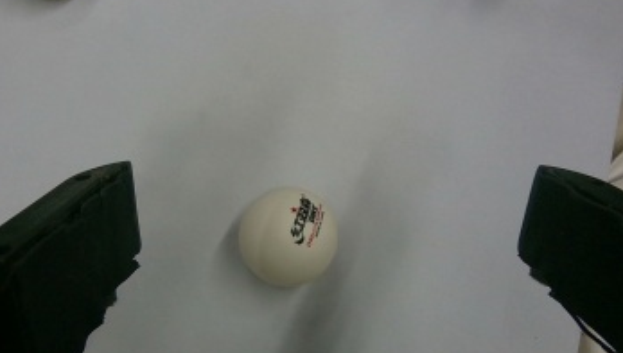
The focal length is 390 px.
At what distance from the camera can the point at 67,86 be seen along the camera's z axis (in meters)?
0.201

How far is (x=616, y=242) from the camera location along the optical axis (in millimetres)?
71

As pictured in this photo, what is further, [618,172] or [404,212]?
[618,172]

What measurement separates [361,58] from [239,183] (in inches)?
3.95

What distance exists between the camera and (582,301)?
0.257 feet

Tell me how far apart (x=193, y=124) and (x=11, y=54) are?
0.113m

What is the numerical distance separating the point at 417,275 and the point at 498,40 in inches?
5.85

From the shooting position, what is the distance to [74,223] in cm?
6.6

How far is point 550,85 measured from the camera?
22.2 centimetres

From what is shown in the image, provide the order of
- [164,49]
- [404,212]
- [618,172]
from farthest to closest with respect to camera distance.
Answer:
[618,172] → [164,49] → [404,212]

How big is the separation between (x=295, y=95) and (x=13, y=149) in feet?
0.477

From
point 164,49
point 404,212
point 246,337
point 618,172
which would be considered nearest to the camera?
point 246,337

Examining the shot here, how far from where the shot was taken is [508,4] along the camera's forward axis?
0.242 meters

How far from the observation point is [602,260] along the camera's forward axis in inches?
2.89

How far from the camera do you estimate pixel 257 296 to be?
17.2 cm

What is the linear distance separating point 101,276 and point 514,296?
0.567 feet

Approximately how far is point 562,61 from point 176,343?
253 mm

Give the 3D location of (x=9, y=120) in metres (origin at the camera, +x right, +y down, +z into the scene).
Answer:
(-0.156, -0.029, 0.192)

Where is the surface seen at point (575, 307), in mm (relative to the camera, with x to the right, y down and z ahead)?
(52, 26, 80)

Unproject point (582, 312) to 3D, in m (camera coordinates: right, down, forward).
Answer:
(0.052, 0.026, 0.078)

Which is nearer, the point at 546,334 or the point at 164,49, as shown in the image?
the point at 546,334

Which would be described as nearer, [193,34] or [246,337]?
[246,337]

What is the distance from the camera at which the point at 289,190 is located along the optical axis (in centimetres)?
15.5
